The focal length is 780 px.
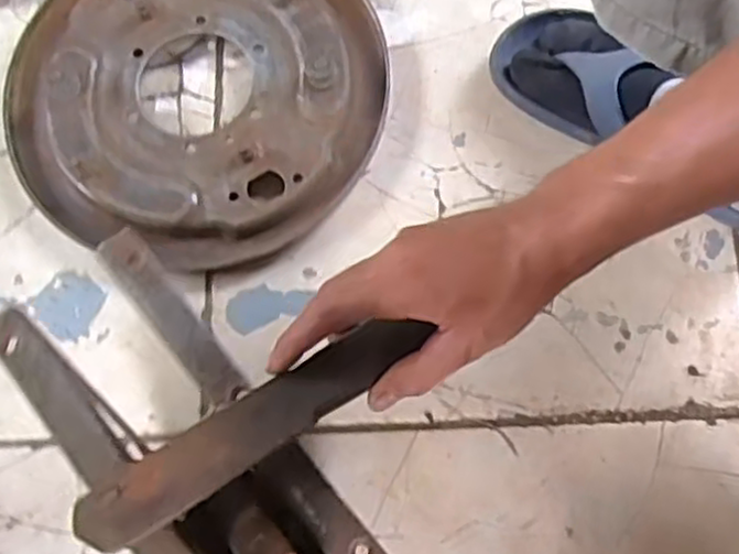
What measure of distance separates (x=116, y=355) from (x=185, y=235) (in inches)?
4.00

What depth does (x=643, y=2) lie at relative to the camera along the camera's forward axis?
443 mm

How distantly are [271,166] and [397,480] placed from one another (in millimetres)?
253

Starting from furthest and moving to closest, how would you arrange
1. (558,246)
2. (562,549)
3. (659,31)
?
(562,549)
(659,31)
(558,246)

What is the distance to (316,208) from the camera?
60.4 centimetres

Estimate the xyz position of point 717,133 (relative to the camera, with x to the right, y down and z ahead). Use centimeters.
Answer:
(13.9, -5.7, 30.4)

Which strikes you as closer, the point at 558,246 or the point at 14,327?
the point at 558,246

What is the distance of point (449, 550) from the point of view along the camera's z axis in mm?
540

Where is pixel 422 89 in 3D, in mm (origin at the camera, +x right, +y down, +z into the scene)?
(43, -153, 635)

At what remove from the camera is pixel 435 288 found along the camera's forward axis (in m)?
0.371

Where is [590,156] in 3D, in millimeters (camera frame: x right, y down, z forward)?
(102, -55, 353)

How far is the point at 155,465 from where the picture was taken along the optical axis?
38.4 centimetres

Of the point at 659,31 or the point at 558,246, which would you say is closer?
the point at 558,246

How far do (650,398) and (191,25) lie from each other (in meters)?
0.457

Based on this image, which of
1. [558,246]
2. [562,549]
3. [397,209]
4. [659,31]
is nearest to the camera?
[558,246]

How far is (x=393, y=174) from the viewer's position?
0.619m

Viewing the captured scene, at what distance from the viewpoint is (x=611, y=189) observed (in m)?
0.338

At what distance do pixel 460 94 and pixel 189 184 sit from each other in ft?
0.739

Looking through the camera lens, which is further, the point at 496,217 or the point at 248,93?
the point at 248,93

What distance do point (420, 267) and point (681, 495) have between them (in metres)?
0.298

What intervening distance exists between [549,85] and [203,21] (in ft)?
0.931

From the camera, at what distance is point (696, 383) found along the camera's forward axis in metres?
0.556

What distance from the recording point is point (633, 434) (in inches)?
21.66
